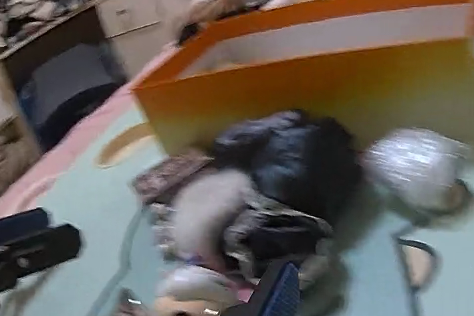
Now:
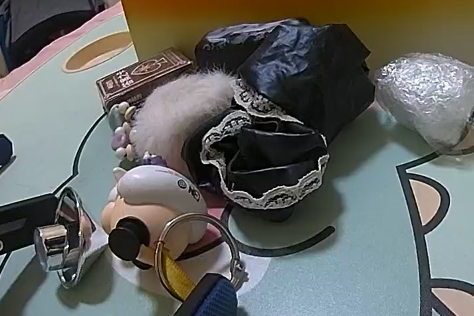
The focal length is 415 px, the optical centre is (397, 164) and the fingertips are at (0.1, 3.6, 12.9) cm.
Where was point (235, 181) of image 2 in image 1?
[257, 269]
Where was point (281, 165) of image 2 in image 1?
[293, 253]
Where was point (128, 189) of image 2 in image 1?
[175, 289]
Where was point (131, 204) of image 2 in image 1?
[178, 300]
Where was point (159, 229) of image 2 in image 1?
out of view
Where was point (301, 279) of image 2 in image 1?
out of view
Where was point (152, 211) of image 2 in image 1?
[196, 305]
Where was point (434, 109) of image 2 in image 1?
[415, 183]
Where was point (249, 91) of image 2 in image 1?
[258, 193]
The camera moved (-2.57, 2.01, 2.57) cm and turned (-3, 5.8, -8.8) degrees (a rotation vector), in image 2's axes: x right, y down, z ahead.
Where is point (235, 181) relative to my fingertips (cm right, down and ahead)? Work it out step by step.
Same point in image 1: (257, 269)
Lens distortion: too large to triangulate
Depth by eye ≈ 13.0 cm
Right of the camera ≈ -5.4 cm
Down from the camera ≈ 0.6 cm
From the fingertips = (right, down, depth) − fingertips = (-5.4, 0.6, 13.0) − (0.1, 3.6, 12.9) = (-5.5, -3.0, 0.1) cm
Would the fingertips close on that exact spot? no
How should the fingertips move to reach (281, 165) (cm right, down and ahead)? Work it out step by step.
Same point in image 1: (293, 253)
Lens distortion: too large to triangulate
Depth by eye ≈ 13.3 cm
Right of the camera = (x − centre x) × depth ÷ focal length = (281 − 397) × 13.3 ÷ 415 = -3.7 cm
Down from the camera = (y − centre y) × depth ÷ focal length = (165 − 164) × 13.3 ÷ 415 = 0.0 cm
From the fingertips = (right, down, depth) − fingertips = (-3.7, 0.0, 13.3) − (0.1, 3.6, 12.9) = (-3.8, -3.6, 0.4) cm
Would the fingertips close on that exact spot? no
